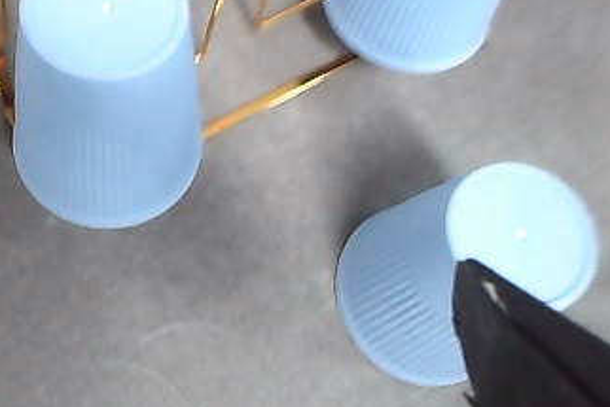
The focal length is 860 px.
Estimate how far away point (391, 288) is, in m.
0.337
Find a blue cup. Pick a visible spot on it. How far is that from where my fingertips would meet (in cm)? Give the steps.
Where the fingertips would meet: at (214, 290), depth ≈ 12.3 cm
Blue cup: at (107, 135), depth ≈ 29.9 cm
Forward = object depth - fingertip depth = 29.9 - 12.3 = 17.6 cm
Right of the fingertips ≈ -3.6 cm
Down from the fingertips ≈ -1.2 cm
Straight-line distance = √(forward² + right² + down²) = √(17.6² + (-3.6)² + (-1.2)²) = 18.0 cm
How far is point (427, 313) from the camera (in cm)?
31.9
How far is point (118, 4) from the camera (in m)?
0.286
